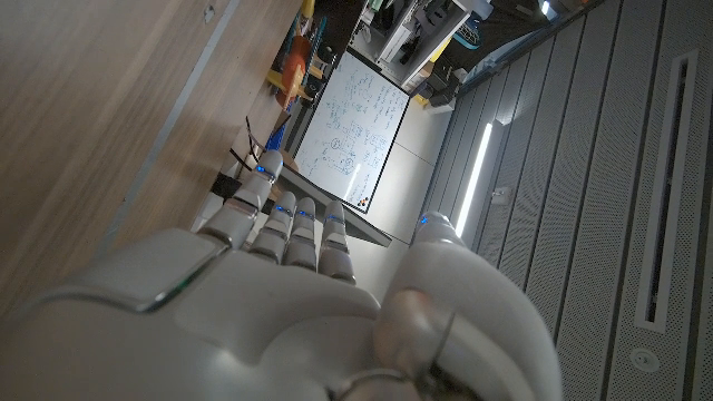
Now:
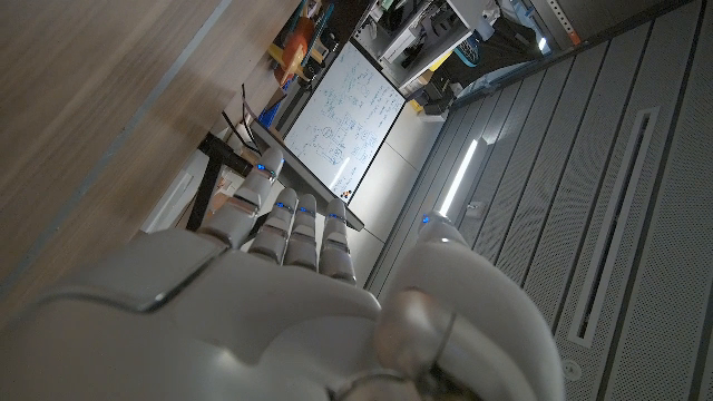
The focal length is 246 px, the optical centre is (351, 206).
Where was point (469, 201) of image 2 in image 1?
[493, 188]
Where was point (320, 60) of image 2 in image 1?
[319, 76]
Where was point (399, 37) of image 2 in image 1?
[394, 35]
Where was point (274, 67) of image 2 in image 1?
[275, 92]
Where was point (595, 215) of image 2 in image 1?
[642, 181]
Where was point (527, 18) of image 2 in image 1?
out of view
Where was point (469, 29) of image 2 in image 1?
[466, 12]
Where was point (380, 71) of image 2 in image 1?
[379, 73]
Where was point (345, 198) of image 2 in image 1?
[362, 206]
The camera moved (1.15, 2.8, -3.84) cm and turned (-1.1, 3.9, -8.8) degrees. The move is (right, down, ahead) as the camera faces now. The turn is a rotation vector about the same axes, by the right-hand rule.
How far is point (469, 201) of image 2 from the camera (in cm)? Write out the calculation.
In image 1: (493, 188)
Lens distortion: small
Corrected for the turn = (493, 188) rotated by (1.1, -3.9, 8.8) degrees = (473, 204)
Parallax in x = 473 − 469 = 4 px, too small to triangulate
Depth ≈ 203.9 cm
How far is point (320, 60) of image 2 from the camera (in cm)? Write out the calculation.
In image 1: (319, 76)
Lens distortion: small, but non-square pixels can throw off triangulation
Depth ≈ 80.7 cm
